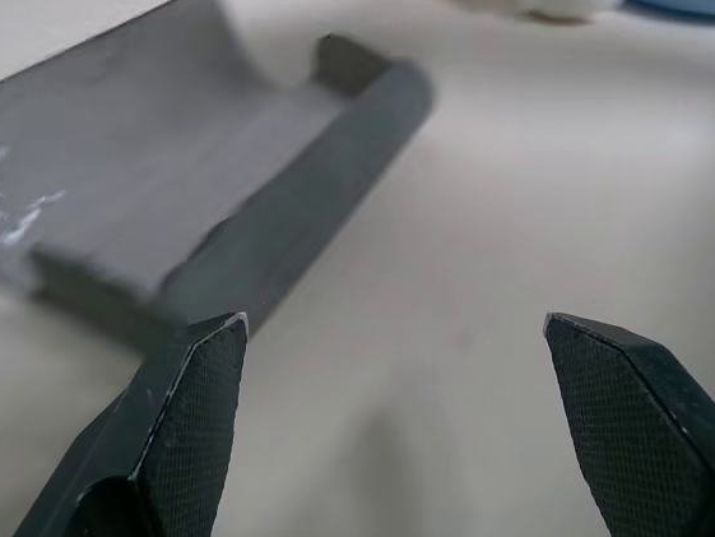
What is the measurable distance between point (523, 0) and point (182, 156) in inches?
9.76

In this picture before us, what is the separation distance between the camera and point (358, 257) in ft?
0.56

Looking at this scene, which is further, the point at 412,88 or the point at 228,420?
the point at 412,88

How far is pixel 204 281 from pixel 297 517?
5.9cm

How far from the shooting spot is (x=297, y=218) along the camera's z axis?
149mm

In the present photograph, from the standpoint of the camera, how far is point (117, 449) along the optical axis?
59mm

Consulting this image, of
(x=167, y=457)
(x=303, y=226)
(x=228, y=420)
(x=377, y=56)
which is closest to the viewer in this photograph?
(x=167, y=457)

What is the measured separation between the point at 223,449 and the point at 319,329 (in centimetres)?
6.8

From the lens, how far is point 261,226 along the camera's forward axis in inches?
5.53

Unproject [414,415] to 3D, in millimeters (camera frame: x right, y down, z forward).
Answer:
(15, 38, 130)

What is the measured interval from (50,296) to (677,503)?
0.502 ft

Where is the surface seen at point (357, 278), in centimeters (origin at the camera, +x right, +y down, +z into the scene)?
(0.0, 0.3, 16.5)

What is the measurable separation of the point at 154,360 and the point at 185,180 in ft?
0.42

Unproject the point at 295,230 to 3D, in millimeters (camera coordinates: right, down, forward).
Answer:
(-18, -11, 148)

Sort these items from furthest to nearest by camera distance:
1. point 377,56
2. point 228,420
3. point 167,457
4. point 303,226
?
point 377,56, point 303,226, point 228,420, point 167,457

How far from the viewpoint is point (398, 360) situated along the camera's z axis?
0.14 m

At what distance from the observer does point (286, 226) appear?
0.15 metres

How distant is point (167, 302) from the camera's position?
115mm

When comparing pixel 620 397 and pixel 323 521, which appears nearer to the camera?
pixel 620 397

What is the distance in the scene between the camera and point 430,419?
13.0 cm

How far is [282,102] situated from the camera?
0.758 feet

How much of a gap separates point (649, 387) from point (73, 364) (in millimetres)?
131
